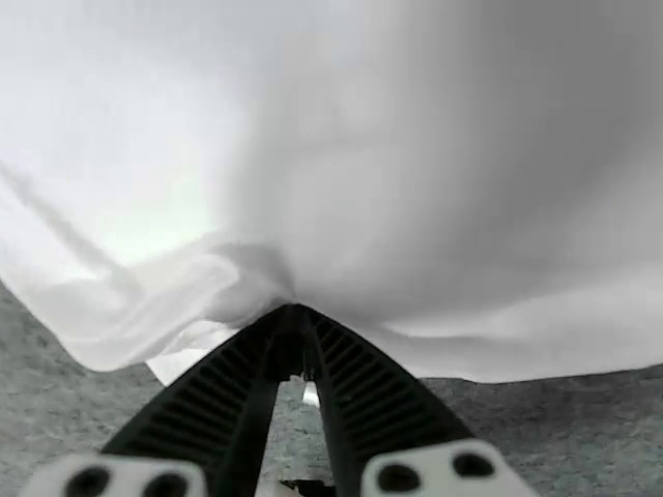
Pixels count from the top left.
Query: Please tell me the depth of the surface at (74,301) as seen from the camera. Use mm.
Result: Roughly 123 millimetres
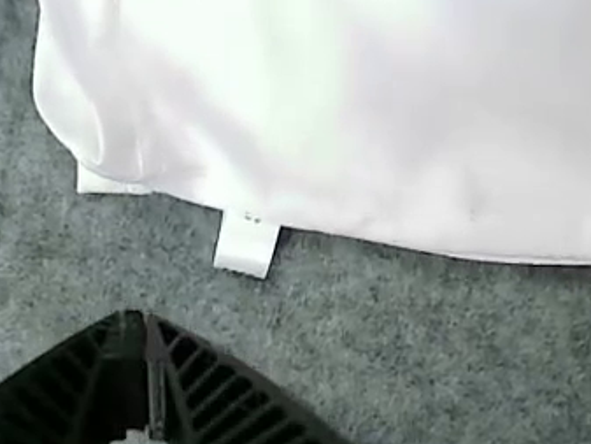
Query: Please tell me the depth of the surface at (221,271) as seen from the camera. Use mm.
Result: Roughly 216 millimetres
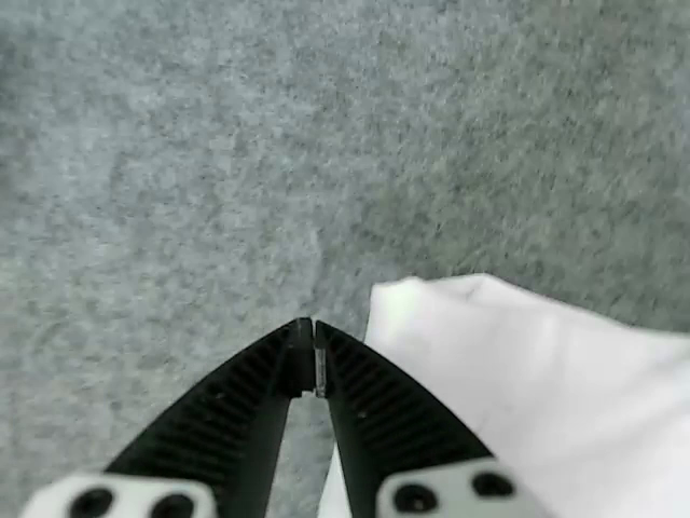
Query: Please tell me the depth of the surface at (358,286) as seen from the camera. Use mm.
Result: Roughly 161 millimetres
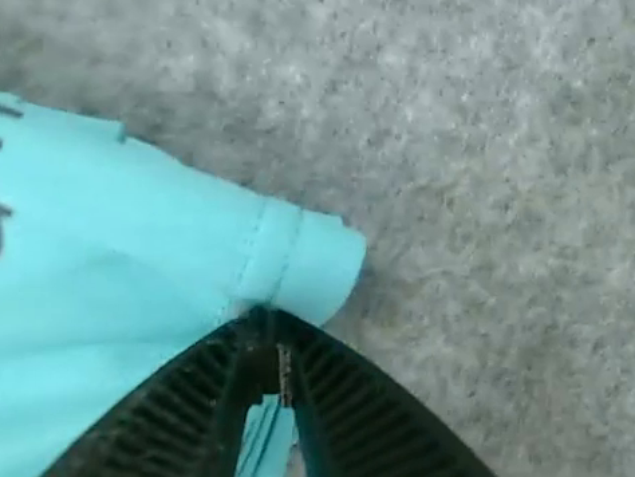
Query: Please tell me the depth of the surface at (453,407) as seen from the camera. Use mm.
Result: Roughly 145 millimetres
